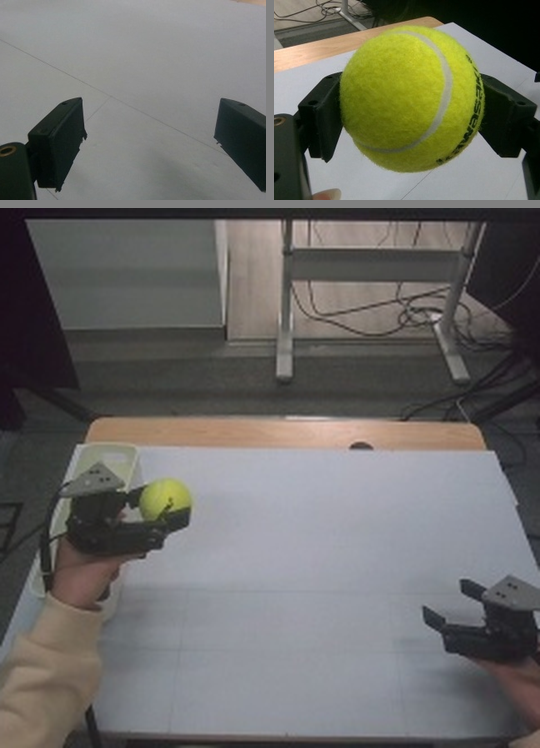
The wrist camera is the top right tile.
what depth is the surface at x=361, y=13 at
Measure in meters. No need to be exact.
2.08
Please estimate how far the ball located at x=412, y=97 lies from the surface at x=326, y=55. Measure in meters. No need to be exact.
0.40
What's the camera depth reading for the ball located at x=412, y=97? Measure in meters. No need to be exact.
0.07
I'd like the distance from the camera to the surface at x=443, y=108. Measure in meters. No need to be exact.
0.07
